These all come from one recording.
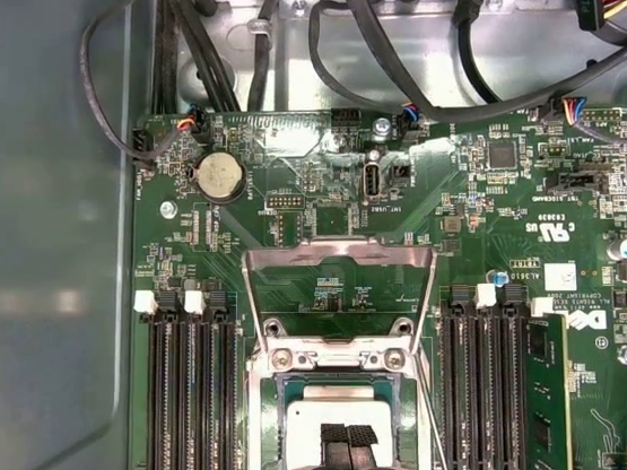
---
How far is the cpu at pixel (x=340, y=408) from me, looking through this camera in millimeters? 177mm
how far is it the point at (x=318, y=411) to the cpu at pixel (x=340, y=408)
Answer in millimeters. 9mm
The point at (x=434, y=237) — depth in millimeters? 192mm
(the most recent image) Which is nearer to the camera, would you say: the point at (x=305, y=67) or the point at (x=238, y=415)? The point at (x=238, y=415)
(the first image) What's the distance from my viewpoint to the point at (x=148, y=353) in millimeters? 188mm
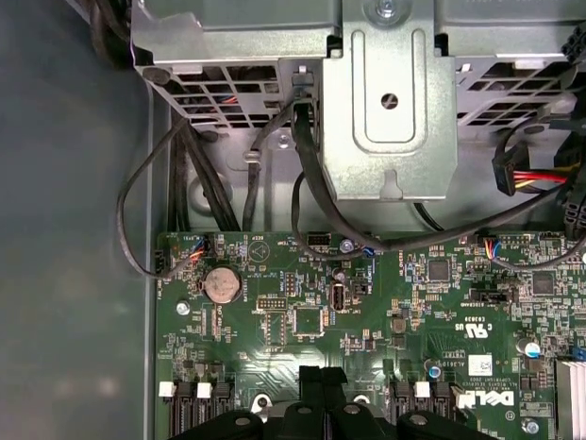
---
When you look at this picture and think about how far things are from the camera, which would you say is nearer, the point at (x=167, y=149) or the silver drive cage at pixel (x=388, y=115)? The silver drive cage at pixel (x=388, y=115)
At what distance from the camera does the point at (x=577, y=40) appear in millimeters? 127mm
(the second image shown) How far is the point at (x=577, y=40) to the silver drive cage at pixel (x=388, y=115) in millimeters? 68mm
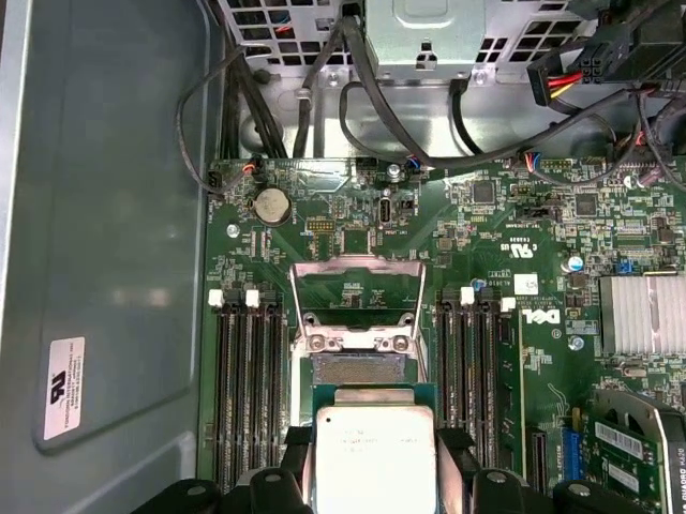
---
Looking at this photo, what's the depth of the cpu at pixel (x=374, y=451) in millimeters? 145mm
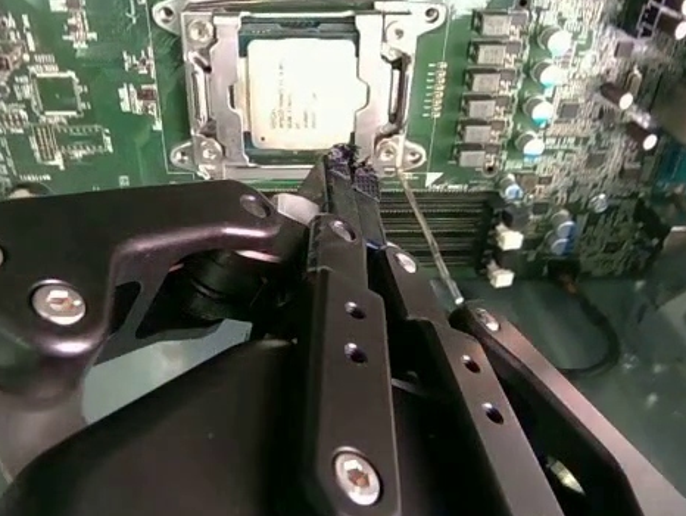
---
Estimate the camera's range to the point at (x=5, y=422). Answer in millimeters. 63mm
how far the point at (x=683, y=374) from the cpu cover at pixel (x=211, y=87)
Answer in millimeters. 196mm
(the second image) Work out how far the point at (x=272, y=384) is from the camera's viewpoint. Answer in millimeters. 211mm
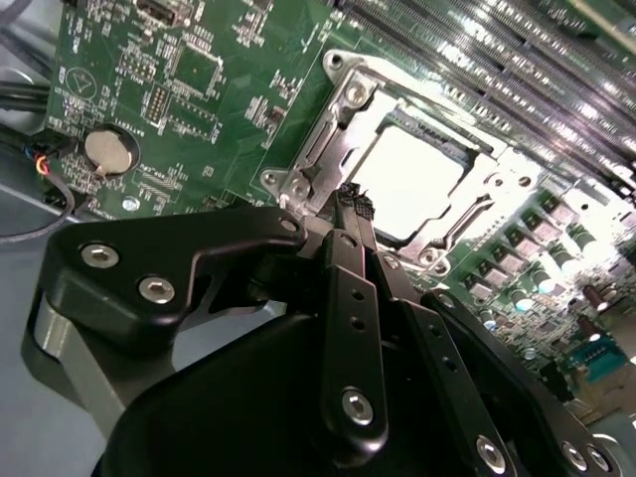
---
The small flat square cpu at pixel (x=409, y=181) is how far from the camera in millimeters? 163mm
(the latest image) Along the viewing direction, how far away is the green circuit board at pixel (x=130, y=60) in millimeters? 151mm
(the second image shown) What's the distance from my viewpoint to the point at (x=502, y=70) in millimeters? 149mm
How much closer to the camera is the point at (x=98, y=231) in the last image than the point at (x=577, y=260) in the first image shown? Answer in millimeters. 111mm
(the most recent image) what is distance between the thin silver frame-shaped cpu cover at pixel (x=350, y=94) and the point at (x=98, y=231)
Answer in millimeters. 104mm
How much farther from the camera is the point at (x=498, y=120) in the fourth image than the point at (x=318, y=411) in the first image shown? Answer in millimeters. 52mm
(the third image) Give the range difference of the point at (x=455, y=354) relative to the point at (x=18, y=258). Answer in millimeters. 129mm
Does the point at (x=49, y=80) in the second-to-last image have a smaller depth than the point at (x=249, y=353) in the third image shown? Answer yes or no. Yes
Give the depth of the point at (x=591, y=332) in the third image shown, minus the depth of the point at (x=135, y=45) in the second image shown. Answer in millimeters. 92mm
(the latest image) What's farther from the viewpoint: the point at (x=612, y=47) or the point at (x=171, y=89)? The point at (x=171, y=89)
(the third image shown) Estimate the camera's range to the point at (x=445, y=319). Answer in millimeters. 237mm
